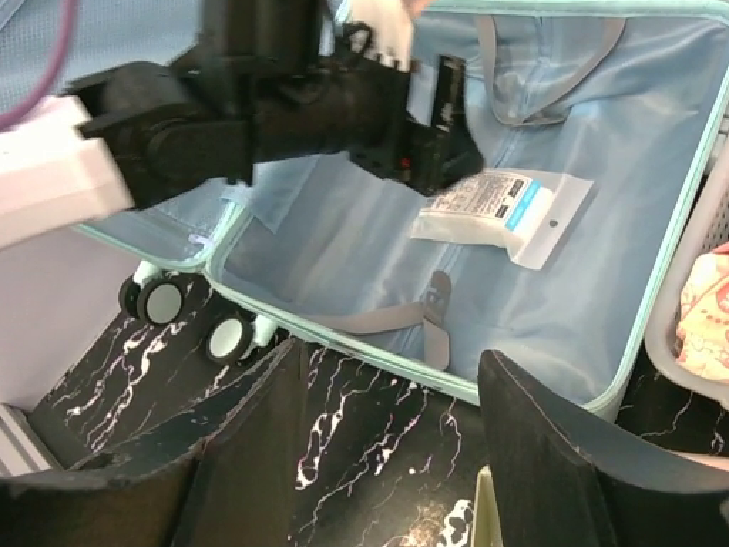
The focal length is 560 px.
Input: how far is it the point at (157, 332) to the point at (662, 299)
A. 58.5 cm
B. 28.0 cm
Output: A.
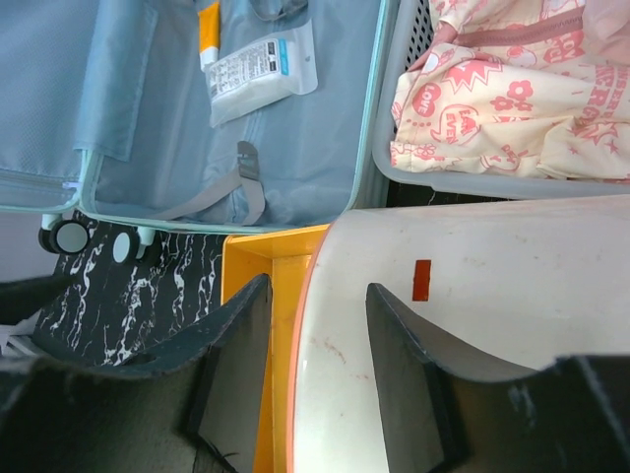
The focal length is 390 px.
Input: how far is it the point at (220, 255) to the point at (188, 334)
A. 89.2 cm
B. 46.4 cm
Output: B.
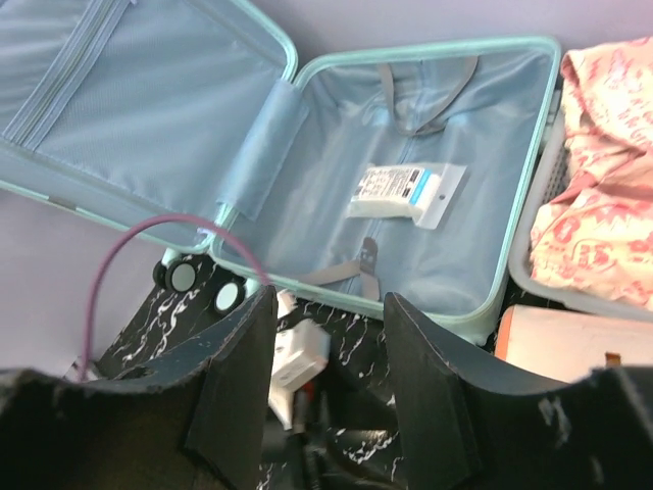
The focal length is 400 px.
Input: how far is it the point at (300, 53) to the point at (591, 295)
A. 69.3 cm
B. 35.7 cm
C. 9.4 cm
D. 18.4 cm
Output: A.
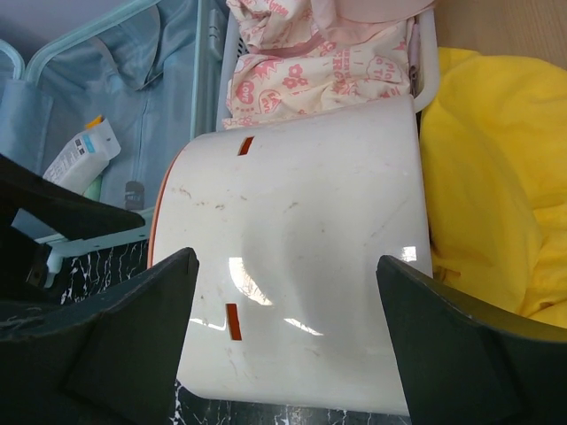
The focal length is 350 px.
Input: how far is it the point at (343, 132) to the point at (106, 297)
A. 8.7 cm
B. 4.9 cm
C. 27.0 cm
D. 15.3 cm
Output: D.
